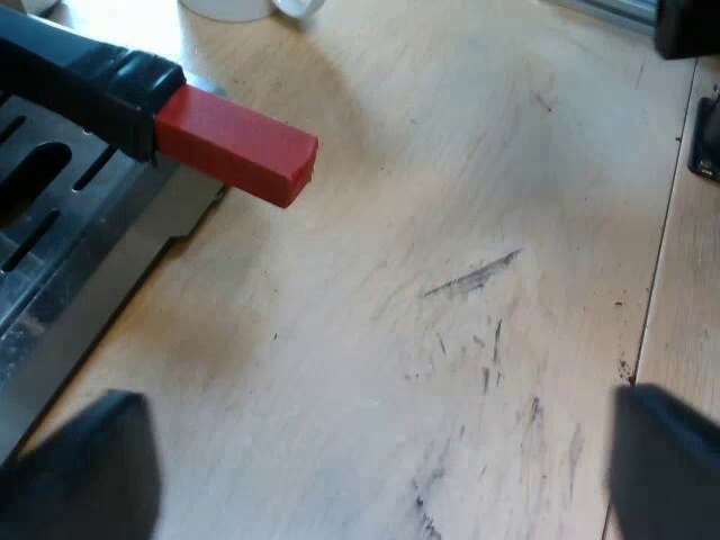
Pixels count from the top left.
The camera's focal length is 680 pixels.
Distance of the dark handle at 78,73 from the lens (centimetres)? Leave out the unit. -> 20.5
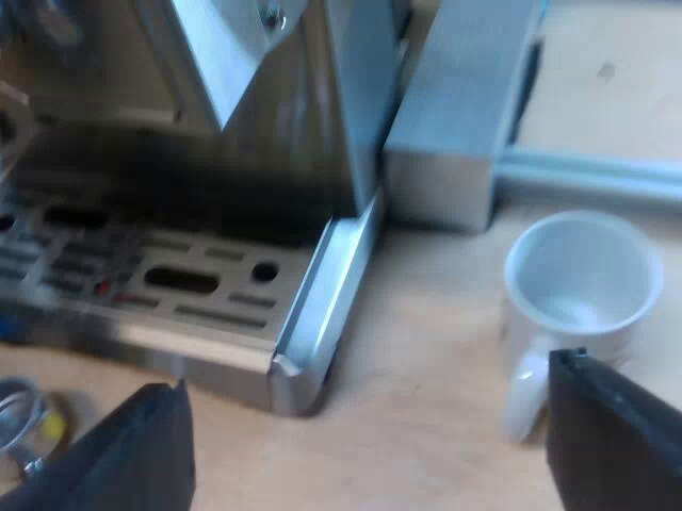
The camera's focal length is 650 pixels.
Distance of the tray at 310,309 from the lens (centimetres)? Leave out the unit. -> 42.5
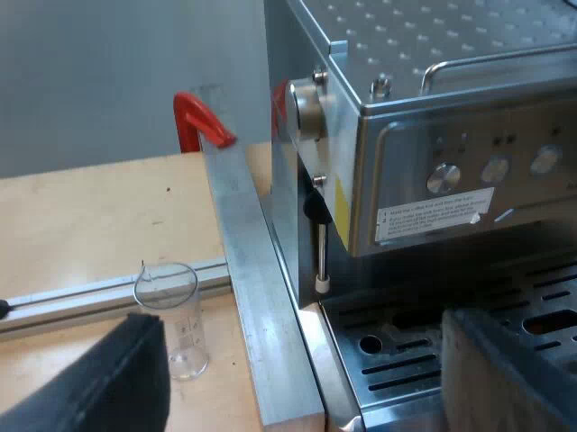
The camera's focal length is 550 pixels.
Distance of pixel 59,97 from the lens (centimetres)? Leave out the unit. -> 88.7
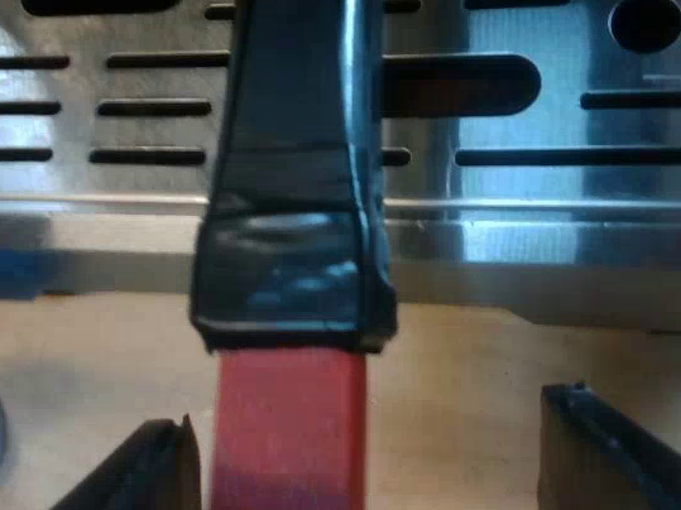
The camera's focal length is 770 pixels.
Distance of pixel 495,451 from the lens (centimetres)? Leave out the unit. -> 24.1
